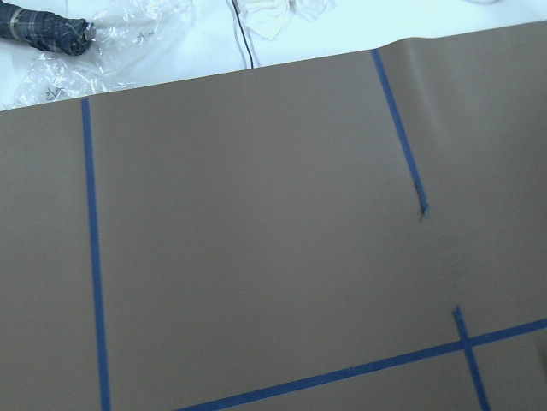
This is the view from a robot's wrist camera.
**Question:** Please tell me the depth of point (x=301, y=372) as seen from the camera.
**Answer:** 44.7 cm

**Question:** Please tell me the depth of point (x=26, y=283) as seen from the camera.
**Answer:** 44.6 cm

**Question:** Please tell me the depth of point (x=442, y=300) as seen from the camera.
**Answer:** 49.1 cm

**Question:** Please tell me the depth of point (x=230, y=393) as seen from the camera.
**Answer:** 43.2 cm

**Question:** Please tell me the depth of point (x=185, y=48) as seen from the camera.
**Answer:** 68.3 cm

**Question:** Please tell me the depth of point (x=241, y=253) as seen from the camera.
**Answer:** 48.3 cm

